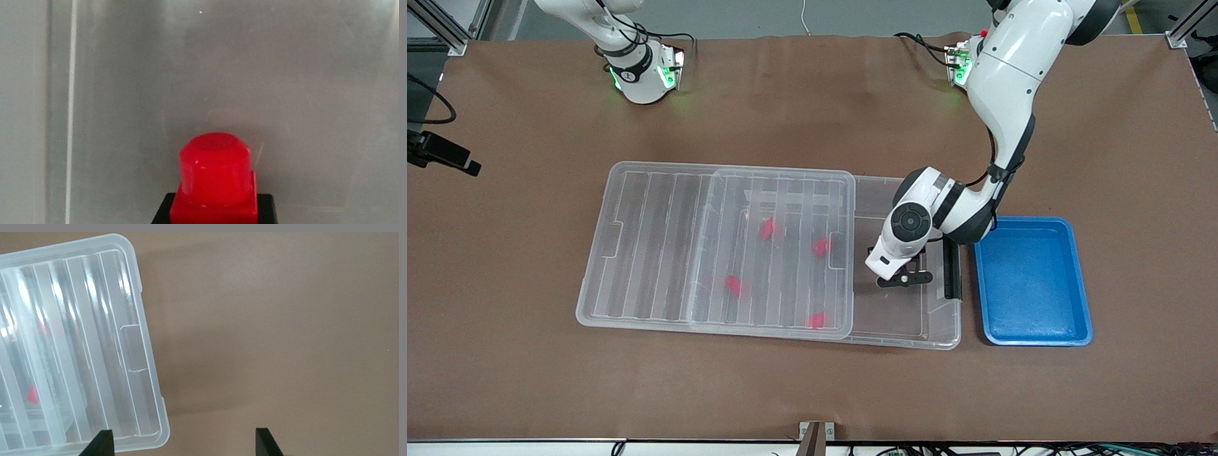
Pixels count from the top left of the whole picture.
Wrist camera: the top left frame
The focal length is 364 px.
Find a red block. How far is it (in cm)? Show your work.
Pixel: (213, 170)
Edge pixels: (170, 214), (256, 214)
Size in the image = 256 - 170 = 86 px
Physical size: about 3.0 cm
Depth = focal length * physical size / size in the image = 364 * 3.0 / 86 = 12.7 cm
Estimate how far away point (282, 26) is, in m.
0.14
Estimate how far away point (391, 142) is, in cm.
14.5
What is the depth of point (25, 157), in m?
0.17
